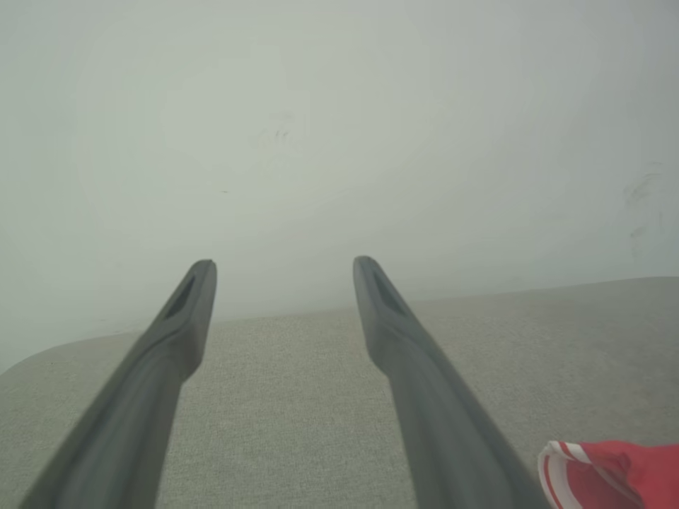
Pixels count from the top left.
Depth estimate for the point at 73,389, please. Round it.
Approx. 35cm.

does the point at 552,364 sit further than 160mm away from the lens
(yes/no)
Yes.

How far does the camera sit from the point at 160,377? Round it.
Approx. 7cm.

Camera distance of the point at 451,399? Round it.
Approx. 6cm.

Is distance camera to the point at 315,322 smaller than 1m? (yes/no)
Yes.

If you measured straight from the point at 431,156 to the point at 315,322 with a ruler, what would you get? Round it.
Approx. 37cm.

